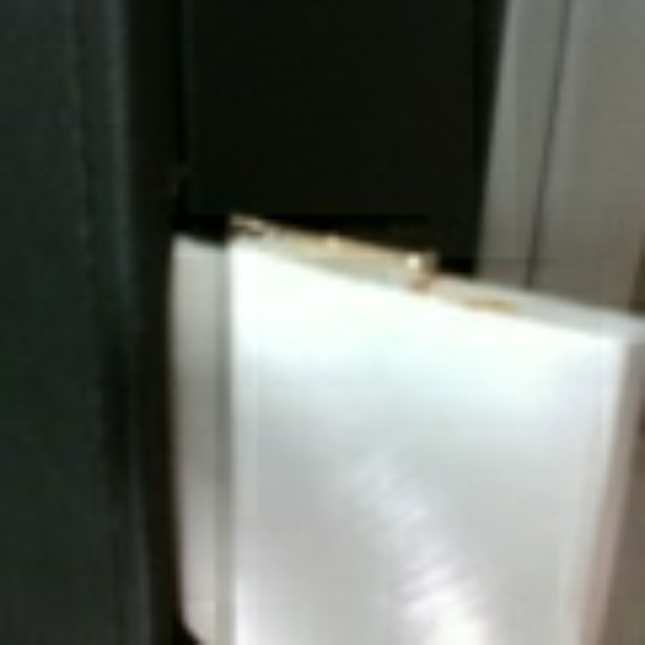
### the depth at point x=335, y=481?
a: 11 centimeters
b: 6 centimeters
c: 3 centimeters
b

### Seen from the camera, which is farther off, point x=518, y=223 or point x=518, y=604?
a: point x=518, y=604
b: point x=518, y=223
b

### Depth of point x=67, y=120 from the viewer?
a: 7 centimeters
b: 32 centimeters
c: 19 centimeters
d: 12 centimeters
a

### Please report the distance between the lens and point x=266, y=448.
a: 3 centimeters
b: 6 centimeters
b

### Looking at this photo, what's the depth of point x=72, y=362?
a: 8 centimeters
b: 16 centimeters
a

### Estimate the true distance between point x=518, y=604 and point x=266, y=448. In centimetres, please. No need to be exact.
2 centimeters

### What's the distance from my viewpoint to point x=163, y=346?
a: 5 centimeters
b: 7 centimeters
b

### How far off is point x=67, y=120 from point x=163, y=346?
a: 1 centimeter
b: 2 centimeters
b

